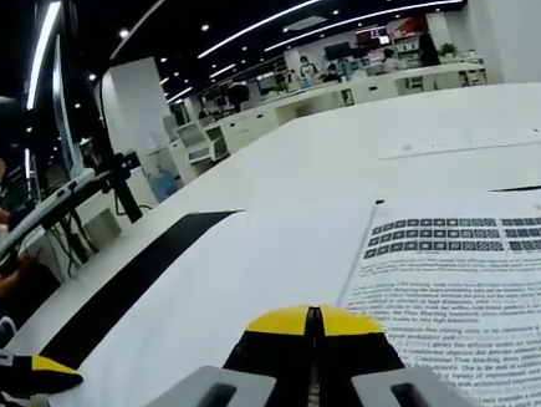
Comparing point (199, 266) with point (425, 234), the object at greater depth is point (199, 266).
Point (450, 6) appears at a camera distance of 382.7 cm.
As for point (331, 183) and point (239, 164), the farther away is point (239, 164).
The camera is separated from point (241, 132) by 266.8 cm.
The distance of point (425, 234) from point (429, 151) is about 19.0 cm.
